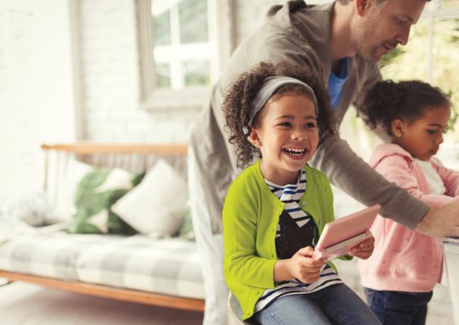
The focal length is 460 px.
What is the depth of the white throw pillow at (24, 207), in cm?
330.7
